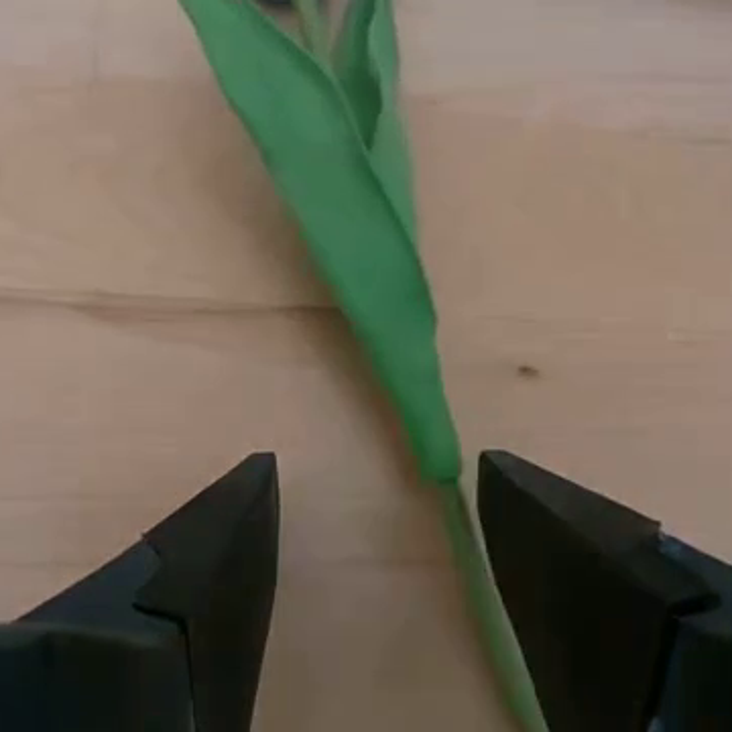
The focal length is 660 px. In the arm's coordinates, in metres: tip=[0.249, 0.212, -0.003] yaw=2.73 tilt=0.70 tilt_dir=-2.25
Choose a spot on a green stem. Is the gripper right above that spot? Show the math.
Green stem: at (470, 590)
Where the gripper would land: (354, 496)
Gap right in the image ≈ 0.022 m
Gap up in the image ≈ -0.017 m
Image right, in the arm's axes = (cos(yaw), sin(yaw)) = (cos(2.73), sin(2.73)) = (-0.916, 0.400)
Image up, in the arm's axes = (-sin(yaw), cos(yaw)) = (-0.400, -0.916)
Move = gap right · image right + gap up · image up = 0.022 · (-0.916, 0.400) + (-0.017) · (-0.400, -0.916) = (-0.013, 0.024) m
Goal = tip + move = (0.249, 0.212) + (-0.013, 0.024) = (0.236, 0.236) m
Distance to move = √((-0.013)² + 0.024²) = 0.027 m
Lined up (within 0.02 m)? 0.027 ≥ 0.02, so no
